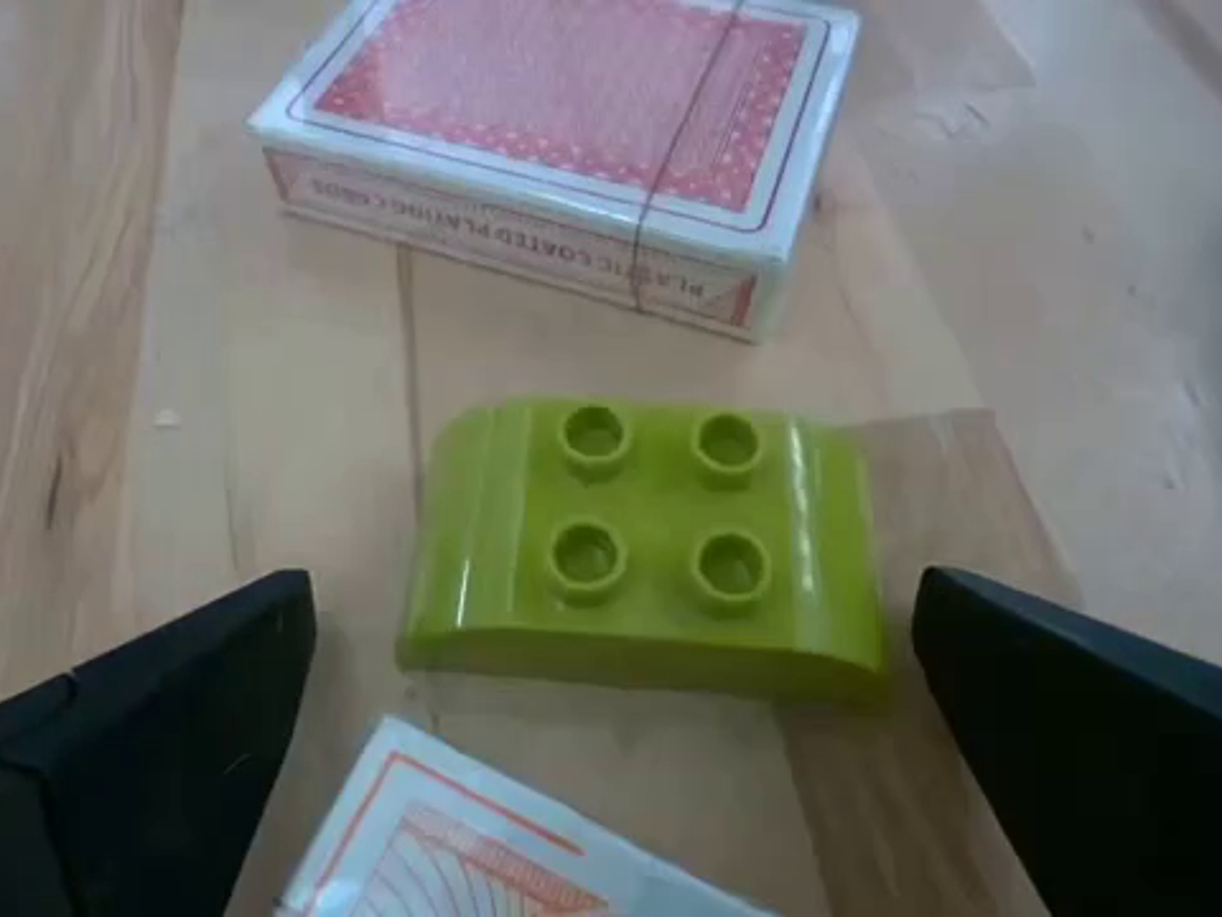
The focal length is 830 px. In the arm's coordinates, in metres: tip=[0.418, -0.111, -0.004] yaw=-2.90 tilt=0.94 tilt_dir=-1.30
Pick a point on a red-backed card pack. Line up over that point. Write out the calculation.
Red-backed card pack: pixel (561, 149)
Spot straight below the gripper: (629, 609)
Offset right in the picture ≈ -0.008 m
Offset up in the picture ≈ 0.073 m
Picture right, in the arm's axes = (cos(yaw), sin(yaw)) = (cos(-2.90), sin(-2.90)) = (-0.971, -0.239)
Picture up, in the arm's axes = (-sin(yaw), cos(yaw)) = (0.239, -0.971)
Move = offset right · picture right + offset up · picture up = -0.008 · (-0.971, -0.239) + 0.073 · (0.239, -0.971) = (0.025, -0.069) m
New position = tip + move = (0.418, -0.111) + (0.025, -0.069) = (0.443, -0.180) m
Distance to move = √(0.025² + (-0.069)²) = 0.073 m
Lined up before moving (within 0.02 m)? 0.073 ≥ 0.02, so no
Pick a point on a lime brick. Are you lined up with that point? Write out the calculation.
Lime brick: pixel (640, 541)
Spot straight below the gripper: (629, 609)
Offset right in the picture ≈ 0.001 m
Offset up in the picture ≈ 0.001 m
Picture right, in the arm's axes = (cos(yaw), sin(yaw)) = (cos(-2.90), sin(-2.90)) = (-0.971, -0.239)
Picture up, in the arm's axes = (-sin(yaw), cos(yaw)) = (0.239, -0.971)
Move = offset right · picture right + offset up · picture up = 0.001 · (-0.971, -0.239) + 0.001 · (0.239, -0.971) = (-0.001, -0.001) m
New position = tip + move = (0.418, -0.111) + (-0.001, -0.001) = (0.417, -0.112) m
Distance to move = √((-0.001)² + (-0.001)²) = 0.001 m
Lined up (within 0.02 m)? 0.001 < 0.02, so yes
